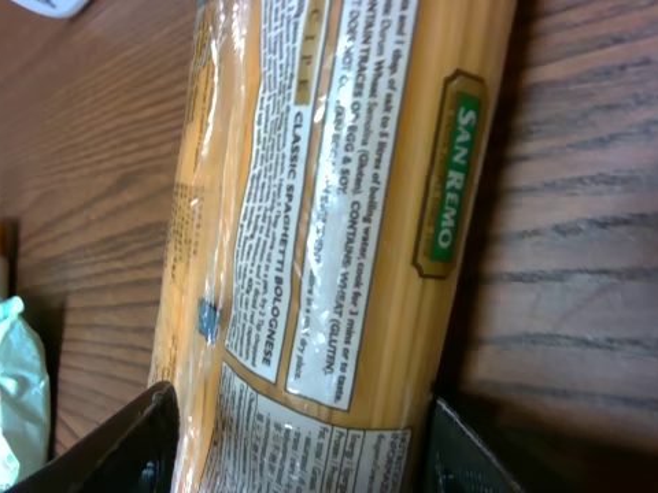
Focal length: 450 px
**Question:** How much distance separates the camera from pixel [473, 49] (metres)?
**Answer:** 0.074 m.

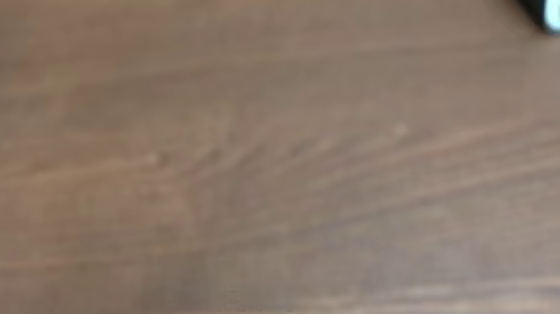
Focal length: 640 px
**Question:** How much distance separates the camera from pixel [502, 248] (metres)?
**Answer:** 0.362 m.

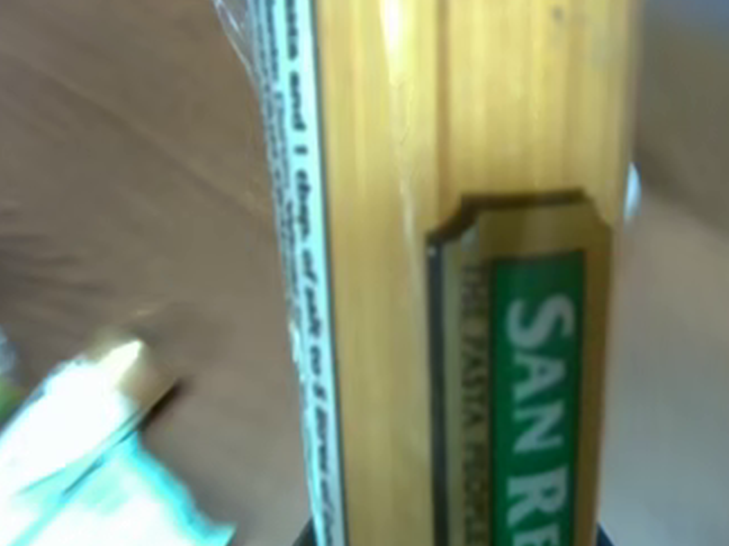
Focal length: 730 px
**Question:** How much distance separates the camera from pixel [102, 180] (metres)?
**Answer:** 0.528 m.

